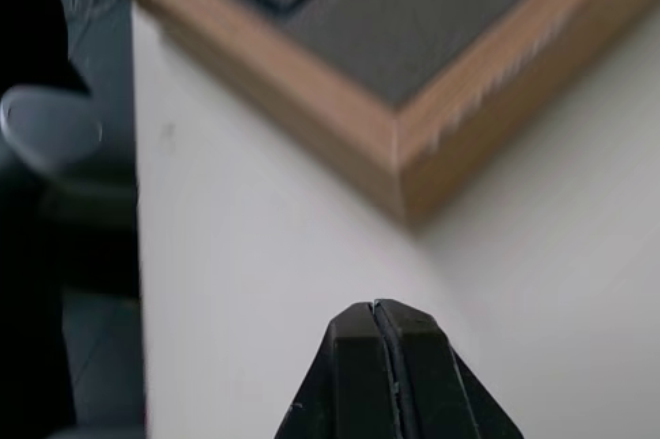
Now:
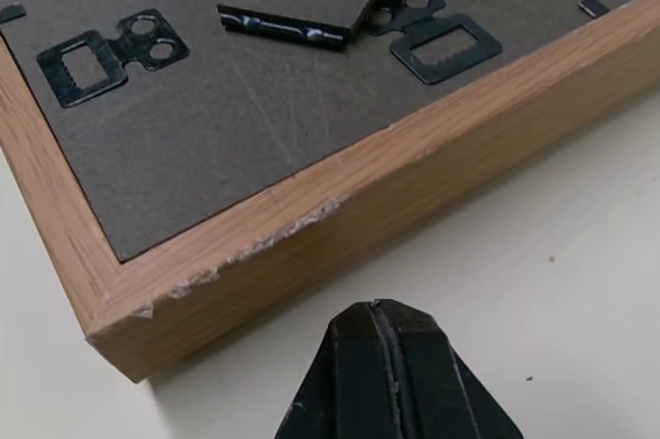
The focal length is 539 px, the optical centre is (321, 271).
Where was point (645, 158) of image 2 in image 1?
out of view
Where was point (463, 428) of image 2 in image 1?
on the gripper
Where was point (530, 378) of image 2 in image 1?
out of view
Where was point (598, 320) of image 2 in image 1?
out of view
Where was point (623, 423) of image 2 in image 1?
out of view
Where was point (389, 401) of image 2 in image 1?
on the gripper
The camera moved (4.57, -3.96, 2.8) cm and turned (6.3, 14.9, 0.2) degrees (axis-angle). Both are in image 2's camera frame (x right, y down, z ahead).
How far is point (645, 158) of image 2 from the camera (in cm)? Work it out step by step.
Match in image 1: out of view, so can't triangulate
Depth by eye ≈ 13.0 cm
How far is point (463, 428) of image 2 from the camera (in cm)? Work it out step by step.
Match in image 1: it moves with the camera, so can't triangulate
Depth by eye ≈ 6.3 cm
